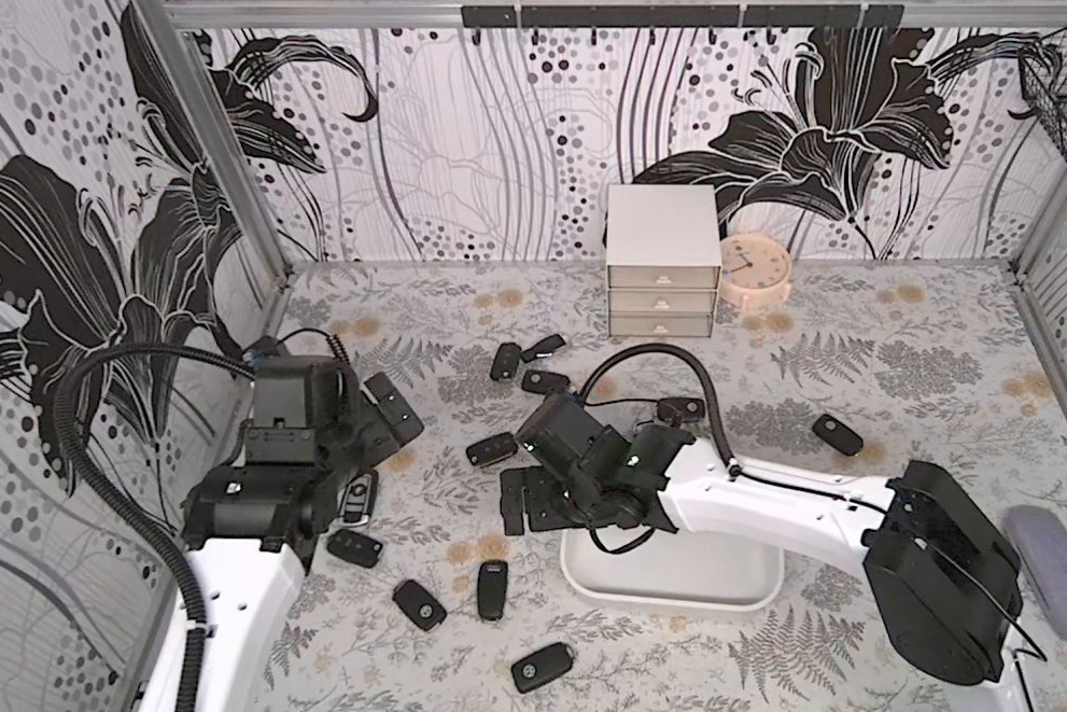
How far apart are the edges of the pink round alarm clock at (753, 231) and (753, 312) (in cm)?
13.9
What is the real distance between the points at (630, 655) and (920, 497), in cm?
45.3
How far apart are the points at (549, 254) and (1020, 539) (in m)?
0.765
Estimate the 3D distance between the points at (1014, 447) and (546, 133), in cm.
75.3
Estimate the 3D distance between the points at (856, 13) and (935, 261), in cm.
49.0
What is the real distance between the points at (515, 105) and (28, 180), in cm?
55.5
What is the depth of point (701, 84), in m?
1.041
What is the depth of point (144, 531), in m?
0.483
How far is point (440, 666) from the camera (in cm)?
85.3
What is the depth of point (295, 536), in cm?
51.1
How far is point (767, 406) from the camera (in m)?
1.068
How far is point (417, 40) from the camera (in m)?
0.986
